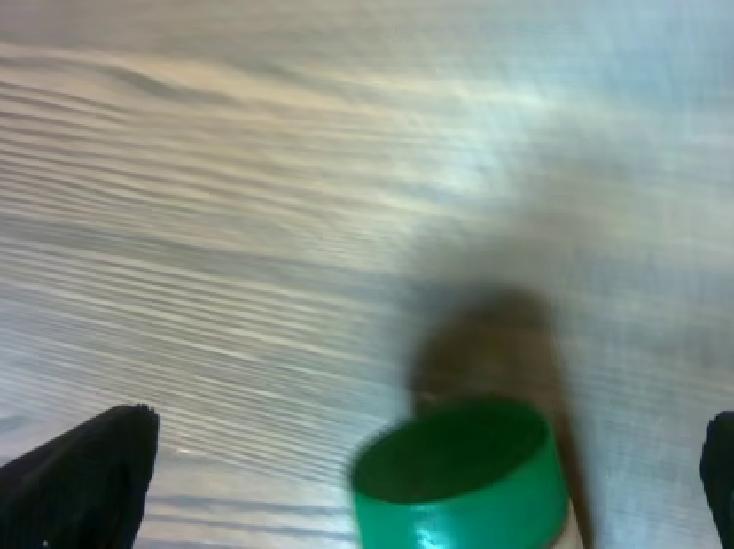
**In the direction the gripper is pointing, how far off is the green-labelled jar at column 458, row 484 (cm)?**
Roughly 4.1cm ahead of the tips.

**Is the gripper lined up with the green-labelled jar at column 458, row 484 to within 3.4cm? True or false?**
False

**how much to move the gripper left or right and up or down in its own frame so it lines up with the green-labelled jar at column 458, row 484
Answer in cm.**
It's 0.7cm right and 5.7cm down in the gripper's frame.

